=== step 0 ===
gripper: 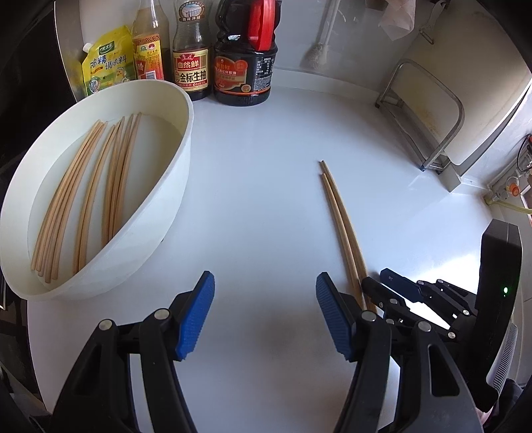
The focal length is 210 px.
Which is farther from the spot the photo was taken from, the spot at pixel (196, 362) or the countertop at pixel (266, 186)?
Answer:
the countertop at pixel (266, 186)
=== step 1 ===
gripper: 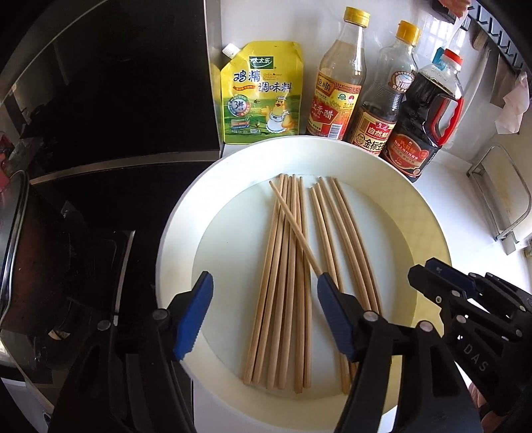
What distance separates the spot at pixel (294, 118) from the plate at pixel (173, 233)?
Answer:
25.5 cm
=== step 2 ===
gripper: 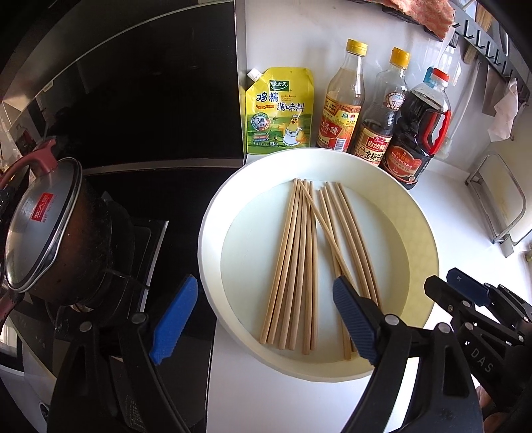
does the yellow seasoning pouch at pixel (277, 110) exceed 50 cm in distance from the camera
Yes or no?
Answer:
no
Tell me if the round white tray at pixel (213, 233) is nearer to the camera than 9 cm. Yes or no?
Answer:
no
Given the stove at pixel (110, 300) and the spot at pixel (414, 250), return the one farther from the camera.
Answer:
the spot at pixel (414, 250)
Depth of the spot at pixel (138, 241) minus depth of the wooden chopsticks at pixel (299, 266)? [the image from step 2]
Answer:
4.3 cm
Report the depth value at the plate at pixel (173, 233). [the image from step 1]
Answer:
15.8 cm
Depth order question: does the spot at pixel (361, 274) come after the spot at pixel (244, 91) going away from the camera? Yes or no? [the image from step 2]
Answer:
no
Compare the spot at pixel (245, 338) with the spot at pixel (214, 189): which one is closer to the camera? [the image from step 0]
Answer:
the spot at pixel (245, 338)
